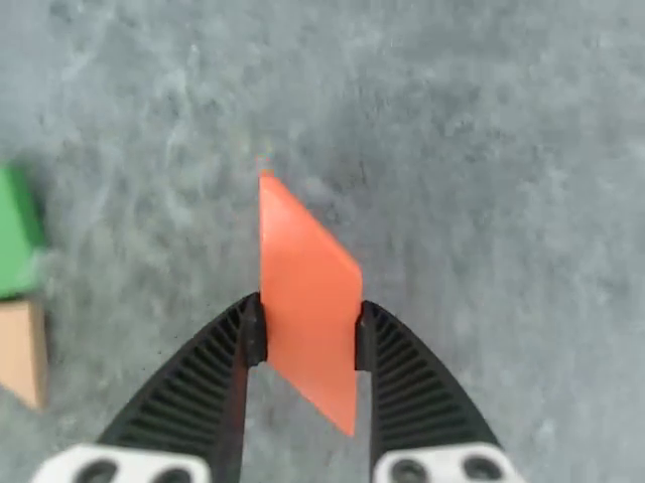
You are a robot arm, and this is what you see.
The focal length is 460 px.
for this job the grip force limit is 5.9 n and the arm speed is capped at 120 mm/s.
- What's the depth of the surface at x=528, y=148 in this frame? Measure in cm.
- 17.4 centimetres.
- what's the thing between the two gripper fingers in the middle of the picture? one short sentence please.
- it's an orange block shaped like a parallelogram.
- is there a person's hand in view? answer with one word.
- no
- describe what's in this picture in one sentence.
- a black ribbed gripper is holding an orange parallelogram-shaped piece over a mottled grey surface, with parts of a green block and a tan block at the left edge.
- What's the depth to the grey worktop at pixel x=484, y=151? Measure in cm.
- 17.2 centimetres.
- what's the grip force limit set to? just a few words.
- 5.9 n
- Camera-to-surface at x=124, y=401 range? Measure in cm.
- 16.2 centimetres.
